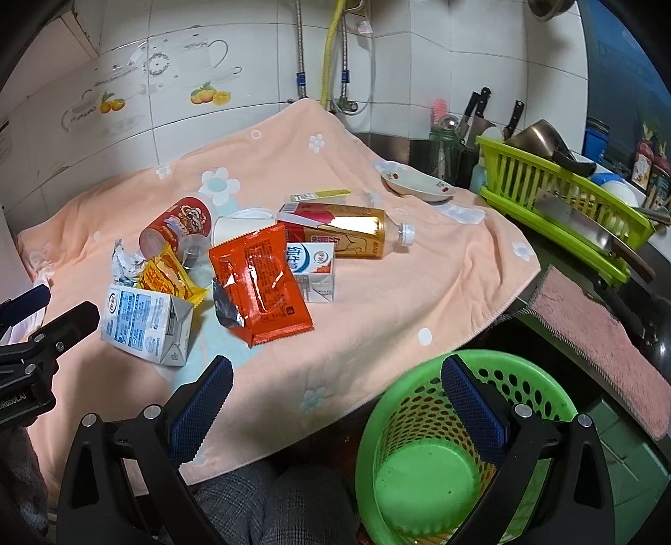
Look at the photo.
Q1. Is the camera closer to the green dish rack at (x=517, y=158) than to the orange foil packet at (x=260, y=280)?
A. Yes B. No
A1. B

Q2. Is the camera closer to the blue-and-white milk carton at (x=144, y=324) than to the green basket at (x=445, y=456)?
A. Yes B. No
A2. A

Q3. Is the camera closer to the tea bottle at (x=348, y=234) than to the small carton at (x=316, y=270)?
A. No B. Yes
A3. A

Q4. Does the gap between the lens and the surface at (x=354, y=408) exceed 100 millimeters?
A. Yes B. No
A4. A

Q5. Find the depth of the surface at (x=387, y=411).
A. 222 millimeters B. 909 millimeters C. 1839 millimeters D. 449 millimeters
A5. A

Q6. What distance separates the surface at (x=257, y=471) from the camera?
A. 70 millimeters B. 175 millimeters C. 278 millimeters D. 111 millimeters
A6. C

